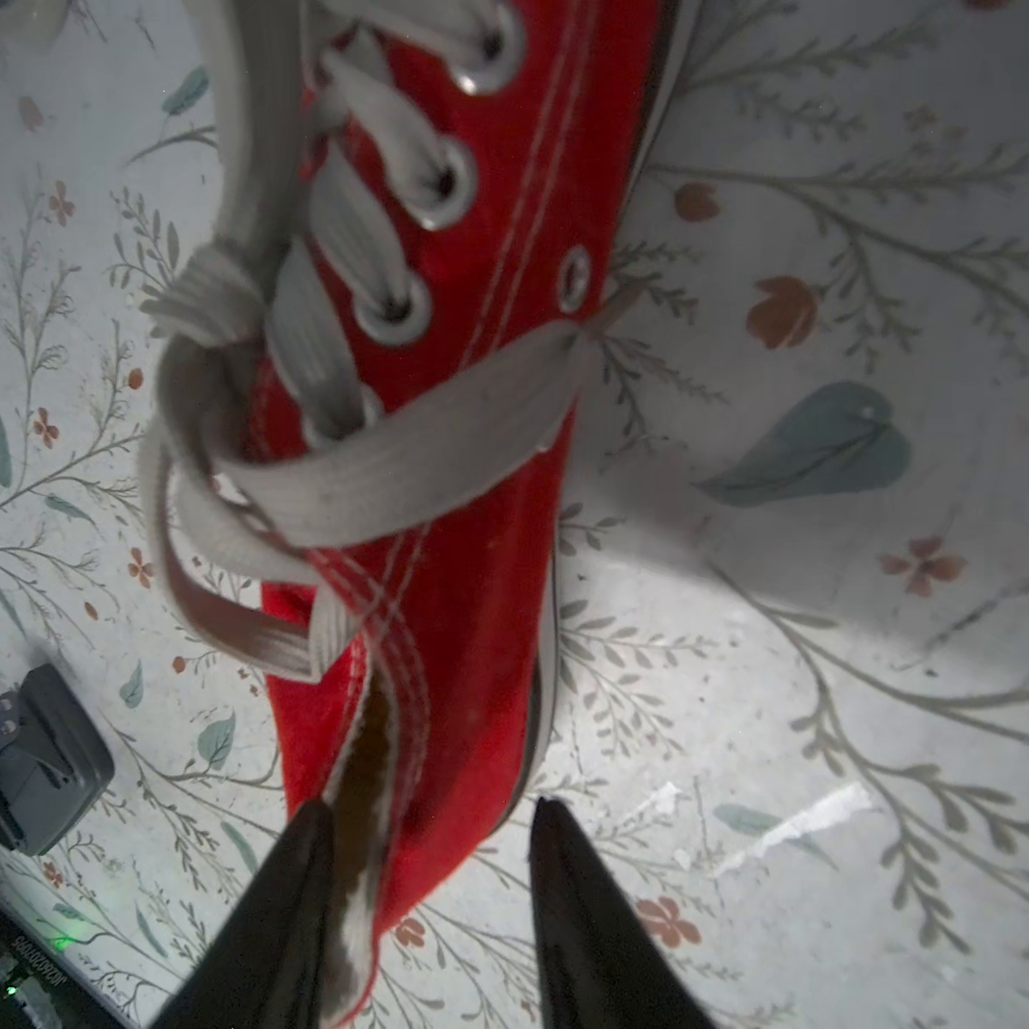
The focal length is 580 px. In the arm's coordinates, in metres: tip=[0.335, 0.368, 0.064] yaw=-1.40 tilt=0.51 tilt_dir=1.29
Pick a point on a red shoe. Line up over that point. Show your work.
Red shoe: at (373, 366)
Going straight down, the gripper lands at: (440, 833)
Gap right in the picture ≈ -0.004 m
Gap up in the picture ≈ 0.071 m
Picture right, in the arm's axes = (cos(yaw), sin(yaw)) = (cos(-1.40), sin(-1.40)) = (0.170, -0.985)
Picture up, in the arm's axes = (-sin(yaw), cos(yaw)) = (0.985, 0.170)
Move = gap right × picture right + gap up × picture up = -0.004 × (0.170, -0.985) + 0.071 × (0.985, 0.170) = (0.069, 0.016) m
New position = tip + move = (0.335, 0.368) + (0.069, 0.016) = (0.404, 0.384) m
Length of the move = √(0.069² + 0.016²) = 0.071 m
Lined up already (within 0.02 m)? 0.071 ≥ 0.02, so no
